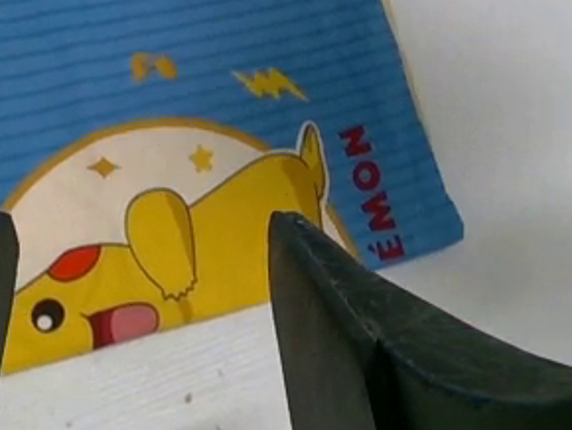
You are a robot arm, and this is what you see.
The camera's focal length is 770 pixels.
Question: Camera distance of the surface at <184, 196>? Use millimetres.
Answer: Its depth is about 465 millimetres.

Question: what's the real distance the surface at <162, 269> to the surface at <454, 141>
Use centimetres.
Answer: Estimated: 24.5 centimetres.

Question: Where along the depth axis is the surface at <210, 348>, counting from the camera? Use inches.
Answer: Close to 18.2 inches.

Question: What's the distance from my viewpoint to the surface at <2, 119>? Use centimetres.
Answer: Somewhere near 41.8 centimetres.

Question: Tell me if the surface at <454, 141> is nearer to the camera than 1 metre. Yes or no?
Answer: Yes.

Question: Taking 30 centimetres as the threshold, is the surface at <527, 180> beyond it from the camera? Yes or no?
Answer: Yes.

